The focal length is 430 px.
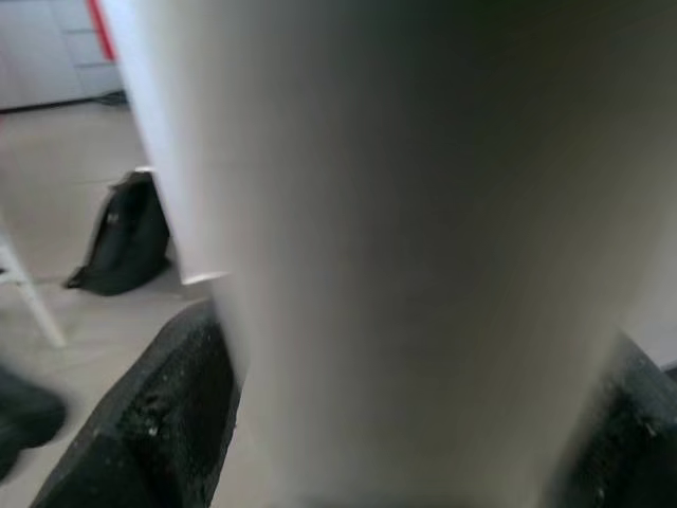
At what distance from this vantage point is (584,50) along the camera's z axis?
0.049 m

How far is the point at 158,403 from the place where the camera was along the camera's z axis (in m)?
0.069

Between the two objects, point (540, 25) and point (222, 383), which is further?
point (222, 383)

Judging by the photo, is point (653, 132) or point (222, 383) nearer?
point (653, 132)

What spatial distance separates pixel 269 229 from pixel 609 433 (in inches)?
2.36

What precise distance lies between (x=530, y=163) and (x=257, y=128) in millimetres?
39

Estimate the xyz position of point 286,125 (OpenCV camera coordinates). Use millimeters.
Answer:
(-7, -18, 61)

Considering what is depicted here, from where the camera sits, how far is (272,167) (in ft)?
0.214

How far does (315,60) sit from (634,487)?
0.076m

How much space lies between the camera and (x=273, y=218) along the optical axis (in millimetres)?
65

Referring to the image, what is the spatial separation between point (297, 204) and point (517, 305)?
35 millimetres

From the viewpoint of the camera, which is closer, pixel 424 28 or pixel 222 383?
pixel 424 28

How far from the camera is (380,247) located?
0.189ft

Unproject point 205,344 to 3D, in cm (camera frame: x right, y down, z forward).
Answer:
(-2.1, 1.5, 6.9)

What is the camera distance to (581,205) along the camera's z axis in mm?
55

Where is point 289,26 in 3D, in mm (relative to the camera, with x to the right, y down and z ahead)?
(-7, -33, 63)

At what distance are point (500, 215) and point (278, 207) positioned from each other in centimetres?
3.1

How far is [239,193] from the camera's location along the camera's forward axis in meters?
0.065

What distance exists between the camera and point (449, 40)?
49mm

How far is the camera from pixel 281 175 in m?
0.064
